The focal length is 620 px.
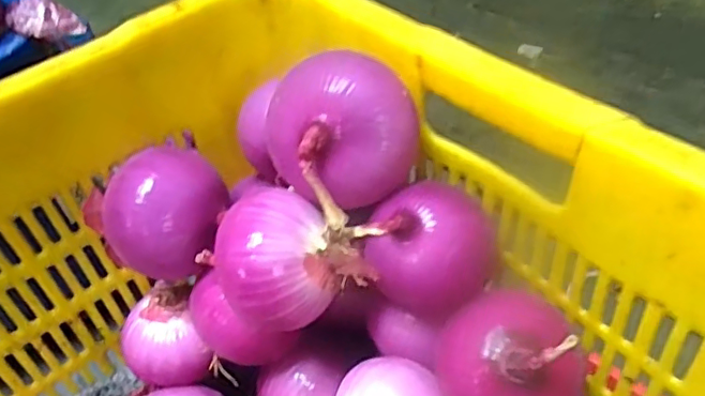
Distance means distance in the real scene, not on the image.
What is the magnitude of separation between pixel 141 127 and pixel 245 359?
17.2 cm

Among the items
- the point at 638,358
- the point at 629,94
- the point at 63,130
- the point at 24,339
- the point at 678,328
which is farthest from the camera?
the point at 629,94

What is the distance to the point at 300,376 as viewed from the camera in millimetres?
419

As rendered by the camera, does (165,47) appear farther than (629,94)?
No

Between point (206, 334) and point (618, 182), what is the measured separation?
261mm

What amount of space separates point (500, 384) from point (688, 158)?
14.1 centimetres

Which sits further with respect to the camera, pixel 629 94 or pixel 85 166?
pixel 629 94

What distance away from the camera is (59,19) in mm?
431

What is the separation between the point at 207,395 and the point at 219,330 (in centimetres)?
7.8

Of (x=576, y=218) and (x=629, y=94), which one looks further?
(x=629, y=94)

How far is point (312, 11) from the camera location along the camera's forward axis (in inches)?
15.91

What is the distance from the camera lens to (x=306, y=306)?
0.344 m

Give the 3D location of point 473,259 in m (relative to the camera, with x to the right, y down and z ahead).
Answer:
(0.069, 0.035, 0.355)

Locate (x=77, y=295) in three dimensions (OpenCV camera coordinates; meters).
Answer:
(-0.201, 0.072, 0.453)

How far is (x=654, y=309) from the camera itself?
0.973 ft

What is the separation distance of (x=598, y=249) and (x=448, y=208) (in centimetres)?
8.1

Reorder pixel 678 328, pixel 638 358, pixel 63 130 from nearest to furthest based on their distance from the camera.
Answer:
pixel 678 328 < pixel 638 358 < pixel 63 130

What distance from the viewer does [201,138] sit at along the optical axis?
459 mm

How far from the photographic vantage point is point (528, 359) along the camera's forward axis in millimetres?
301

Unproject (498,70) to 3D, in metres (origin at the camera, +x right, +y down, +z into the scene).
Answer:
(0.076, -0.067, 0.324)

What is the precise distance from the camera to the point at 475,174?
1.195ft

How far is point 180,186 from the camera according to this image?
1.287ft

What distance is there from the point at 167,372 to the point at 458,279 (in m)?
0.216
